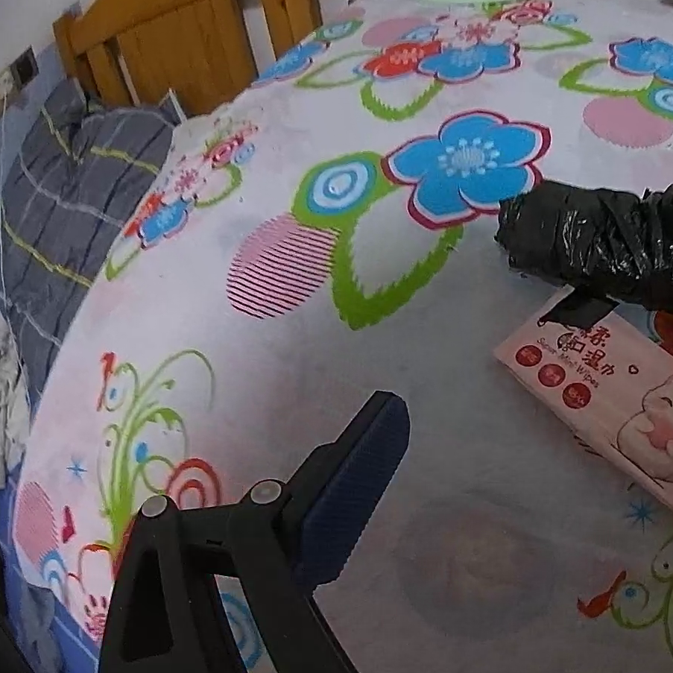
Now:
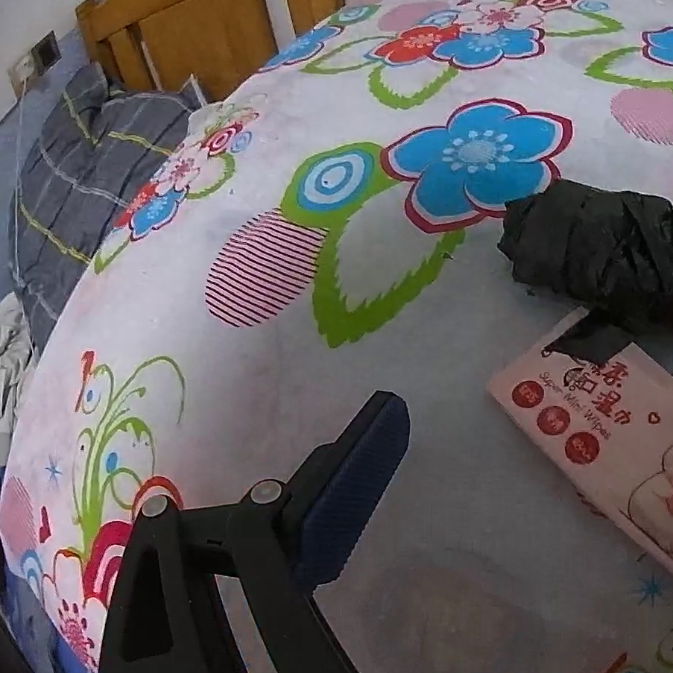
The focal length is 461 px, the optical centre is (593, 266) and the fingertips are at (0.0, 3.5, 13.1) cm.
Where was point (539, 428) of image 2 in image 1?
[540, 382]
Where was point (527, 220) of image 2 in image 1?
[518, 216]
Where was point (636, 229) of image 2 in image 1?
[612, 219]
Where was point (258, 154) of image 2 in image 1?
[263, 164]
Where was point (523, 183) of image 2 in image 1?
[511, 185]
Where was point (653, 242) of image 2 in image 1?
[626, 230]
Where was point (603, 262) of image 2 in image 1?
[584, 248]
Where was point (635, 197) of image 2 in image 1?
[609, 193]
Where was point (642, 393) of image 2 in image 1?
[622, 351]
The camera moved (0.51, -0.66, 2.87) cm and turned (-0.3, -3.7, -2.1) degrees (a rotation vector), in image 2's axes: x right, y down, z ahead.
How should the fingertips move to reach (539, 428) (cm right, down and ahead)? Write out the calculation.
Match in image 1: (540, 382)
Lens distortion: small
Corrected for the turn = (540, 382) rotated by (0.3, 3.7, 2.1) degrees = (566, 377)
Disparity in y = 377 - 428 = -51 px
Pixels from centre = 377 - 266 = 111 px
Depth = (focal length * move down - pixels from centre * move ahead) / disparity = (461 * (-0.66) - 111 * 2.87) / (-51) = (-304.26 - 318.57) / (-51) = -622.83 / (-51) = 12.2 cm
Right of the camera: about -1.5 cm
Down from the camera: about 4.5 cm
From the fingertips = (right, down, depth) - fingertips = (-1.5, 4.5, 12.2) - (0.0, 3.5, 13.1) = (-1.5, 1.0, -0.9) cm
If I closed now, would that point be between the fingertips? yes
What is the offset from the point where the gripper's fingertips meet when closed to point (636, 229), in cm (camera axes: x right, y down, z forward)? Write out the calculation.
Match in image 1: (612, 219)
Lens distortion: too large to triangulate
Estimated depth: about 13.6 cm
Right of the camera = (x - centre x) * depth / focal length = (636 - 593) * 13.6 / 461 = 1.3 cm
Down from the camera = (y - centre y) * depth / focal length = (229 - 266) * 13.6 / 461 = -1.1 cm
From the fingertips = (right, down, depth) - fingertips = (1.3, -1.1, 13.6) - (0.0, 3.5, 13.1) = (1.3, -4.6, 0.5) cm
If I closed now, would that point be between the fingertips? no
